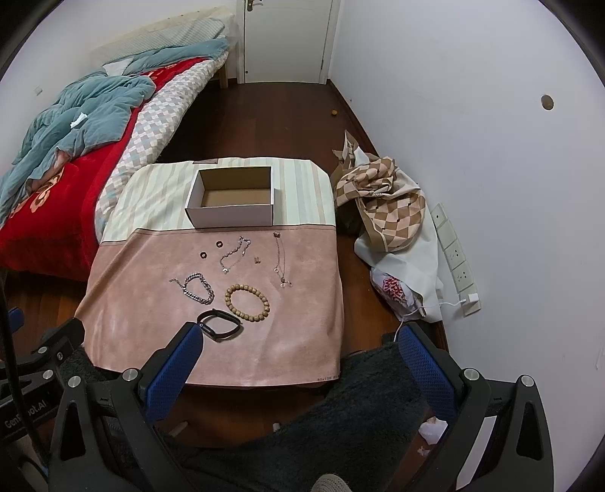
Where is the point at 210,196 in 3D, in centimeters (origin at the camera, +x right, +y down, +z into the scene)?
(-21.9, -14.6, 52.5)

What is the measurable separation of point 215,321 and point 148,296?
0.158 m

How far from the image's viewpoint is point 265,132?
4.649ft

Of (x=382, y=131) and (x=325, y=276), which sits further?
(x=382, y=131)

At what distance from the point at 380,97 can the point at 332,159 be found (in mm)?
516

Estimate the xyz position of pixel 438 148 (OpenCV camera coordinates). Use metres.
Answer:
(0.550, -0.436, 0.744)

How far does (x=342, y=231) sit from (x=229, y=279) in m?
0.717

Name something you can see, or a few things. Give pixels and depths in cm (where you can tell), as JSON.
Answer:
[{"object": "checkered bag", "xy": [386, 204], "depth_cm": 88.9}, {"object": "white door", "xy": [285, 38]}, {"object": "wooden bead bracelet", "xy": [247, 297]}, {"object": "black band", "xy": [221, 324]}, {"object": "empty white cardboard box", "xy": [232, 216], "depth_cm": 46.2}, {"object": "silver chain bracelet", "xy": [196, 290]}]

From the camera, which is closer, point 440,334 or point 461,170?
point 461,170

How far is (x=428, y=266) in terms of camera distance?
775mm

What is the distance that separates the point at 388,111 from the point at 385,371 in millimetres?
1291

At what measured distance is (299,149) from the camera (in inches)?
53.01

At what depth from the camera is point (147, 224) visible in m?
0.453

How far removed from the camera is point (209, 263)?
1.464 feet

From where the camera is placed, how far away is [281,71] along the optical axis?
1.827m

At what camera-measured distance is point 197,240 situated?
0.467m

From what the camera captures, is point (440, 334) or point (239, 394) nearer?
point (239, 394)

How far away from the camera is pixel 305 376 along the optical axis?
14.28 inches
